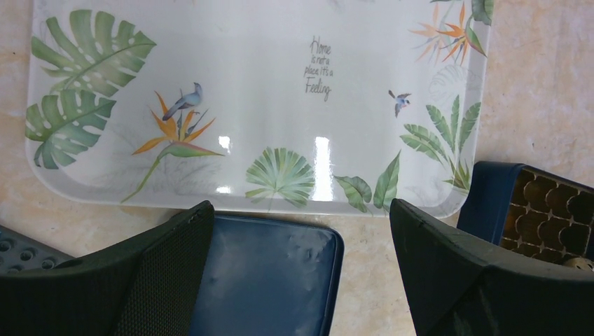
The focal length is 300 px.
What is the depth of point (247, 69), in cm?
28.8
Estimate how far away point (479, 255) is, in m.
0.079
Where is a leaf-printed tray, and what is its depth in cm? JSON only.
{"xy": [280, 63], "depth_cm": 29.8}
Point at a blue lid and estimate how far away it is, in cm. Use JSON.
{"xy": [266, 274], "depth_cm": 31.5}
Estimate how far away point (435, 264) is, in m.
0.098
